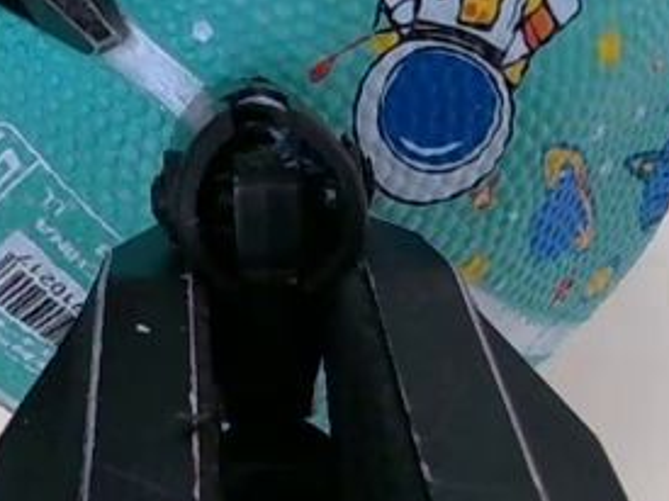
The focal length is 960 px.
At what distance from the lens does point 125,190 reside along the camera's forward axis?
0.10 m

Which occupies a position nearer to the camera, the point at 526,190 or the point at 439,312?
the point at 439,312

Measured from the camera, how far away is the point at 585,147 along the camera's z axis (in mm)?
117

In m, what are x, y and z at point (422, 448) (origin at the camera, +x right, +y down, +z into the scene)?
(0.005, 0.013, 0.067)

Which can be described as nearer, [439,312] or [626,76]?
[439,312]

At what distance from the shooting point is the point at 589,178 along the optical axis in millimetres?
120

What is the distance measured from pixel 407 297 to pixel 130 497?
0.03 metres

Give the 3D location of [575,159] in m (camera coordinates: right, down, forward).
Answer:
(0.027, -0.011, 0.117)

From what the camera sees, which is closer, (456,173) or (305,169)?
(305,169)

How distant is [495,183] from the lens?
0.360 ft

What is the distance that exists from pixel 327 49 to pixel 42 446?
0.05m

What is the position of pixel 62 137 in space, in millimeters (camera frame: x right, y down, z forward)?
(-30, -13, 102)

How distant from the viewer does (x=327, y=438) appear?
87 mm

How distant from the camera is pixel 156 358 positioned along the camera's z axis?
71 millimetres

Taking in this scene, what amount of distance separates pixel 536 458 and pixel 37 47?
0.217ft

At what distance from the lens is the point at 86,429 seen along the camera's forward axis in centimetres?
6.6

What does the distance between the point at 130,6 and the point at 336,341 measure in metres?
0.04

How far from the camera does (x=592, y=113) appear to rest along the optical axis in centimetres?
11.6

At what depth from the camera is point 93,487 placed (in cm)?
6.2

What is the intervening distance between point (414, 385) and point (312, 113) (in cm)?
2.8
